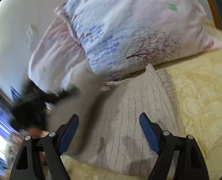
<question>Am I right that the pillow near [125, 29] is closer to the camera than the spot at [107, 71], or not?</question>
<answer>yes</answer>
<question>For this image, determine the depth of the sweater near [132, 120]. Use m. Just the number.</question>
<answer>0.162</answer>
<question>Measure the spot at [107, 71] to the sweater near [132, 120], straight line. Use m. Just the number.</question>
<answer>0.159</answer>
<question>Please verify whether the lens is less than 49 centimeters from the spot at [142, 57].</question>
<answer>yes</answer>
